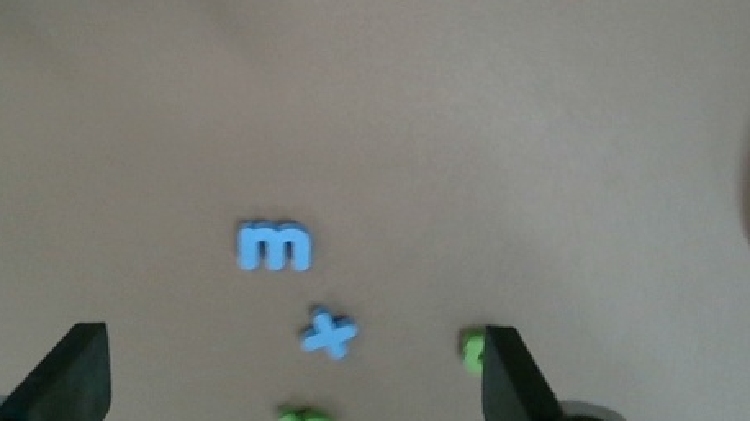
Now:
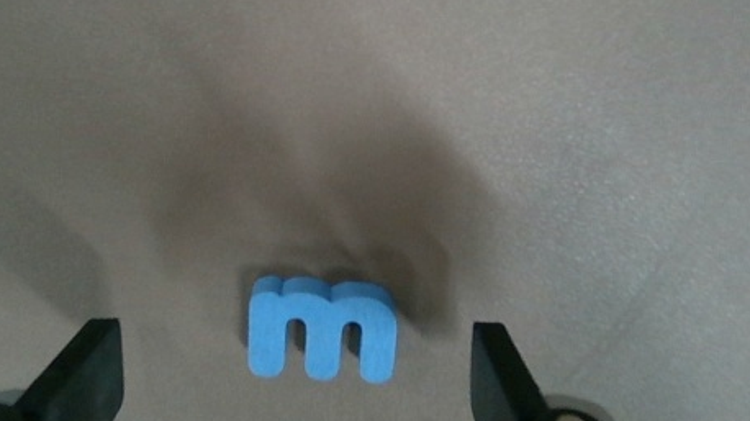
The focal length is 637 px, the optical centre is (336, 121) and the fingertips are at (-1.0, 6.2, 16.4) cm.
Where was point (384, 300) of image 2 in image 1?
[304, 230]
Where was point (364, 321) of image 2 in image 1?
[294, 241]
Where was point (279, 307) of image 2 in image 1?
[253, 235]
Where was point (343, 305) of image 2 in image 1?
[284, 233]
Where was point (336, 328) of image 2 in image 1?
[280, 244]
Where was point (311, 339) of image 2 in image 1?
[269, 251]
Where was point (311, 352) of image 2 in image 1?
[269, 257]
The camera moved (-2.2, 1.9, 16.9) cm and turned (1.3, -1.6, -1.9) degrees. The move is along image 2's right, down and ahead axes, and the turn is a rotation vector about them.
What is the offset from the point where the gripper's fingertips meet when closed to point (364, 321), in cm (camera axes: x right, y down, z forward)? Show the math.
Same point in image 1: (294, 241)
Lens distortion: small
With the camera's turn undone = (294, 241) rotated by (-1.3, 1.6, 1.9) degrees = (307, 255)
Disparity in y = 255 - 321 = -66 px
Pixels from centre = 255 - 121 = 134 px
Depth = (focal length × move down - pixels from centre × move ahead) / disparity = (637 × 1.9 - 134 × 16.9) / (-66) = (1210.3 - 2264.6) / (-66) = -1054.3 / (-66) = 16.0 cm
Right of the camera = (x - centre x) × depth / focal length = (364 - 336) × 16.0 / 637 = 0.7 cm
Down from the camera = (y - centre y) × depth / focal length = (321 - 121) × 16.0 / 637 = 5.0 cm
Offset = (right, down, depth) - fingertips = (0.7, 5.0, 16.0) - (-1.0, 6.2, 16.4) = (1.7, -1.2, -0.4) cm
Is that point where the fingertips would close? maybe
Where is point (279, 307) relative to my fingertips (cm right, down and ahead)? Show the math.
Same point in image 1: (253, 235)
Lens distortion: small
With the camera's turn undone = (253, 235) rotated by (-1.3, 1.6, 1.9) degrees = (267, 247)
Disparity in y = 247 - 307 = -60 px
Pixels from centre = 247 - 121 = 126 px
Depth = (focal length × move down - pixels from centre × move ahead) / disparity = (637 × 1.9 - 126 × 16.9) / (-60) = (1210.3 - 2129.4) / (-60) = -919.1 / (-60) = 15.3 cm
Right of the camera = (x - centre x) × depth / focal length = (279 - 336) × 15.3 / 637 = -1.4 cm
Down from the camera = (y - centre y) × depth / focal length = (307 - 121) × 15.3 / 637 = 4.5 cm
Offset = (right, down, depth) - fingertips = (-1.4, 4.5, 15.3) - (-1.0, 6.2, 16.4) = (-0.4, -1.7, -1.1) cm
Is that point where the fingertips would close? no
